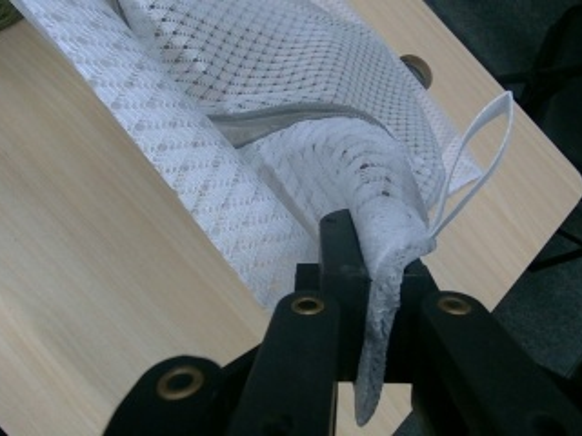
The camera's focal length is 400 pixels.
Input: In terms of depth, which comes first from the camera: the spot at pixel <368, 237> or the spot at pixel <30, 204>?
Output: The spot at pixel <368, 237>.
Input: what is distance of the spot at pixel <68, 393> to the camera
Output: About 0.340 m.
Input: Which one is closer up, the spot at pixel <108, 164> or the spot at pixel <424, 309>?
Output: The spot at pixel <424, 309>.
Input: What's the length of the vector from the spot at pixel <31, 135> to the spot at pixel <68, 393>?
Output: About 0.229 m.
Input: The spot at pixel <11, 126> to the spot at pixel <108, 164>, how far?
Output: About 0.090 m.
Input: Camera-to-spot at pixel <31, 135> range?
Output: About 0.376 m.
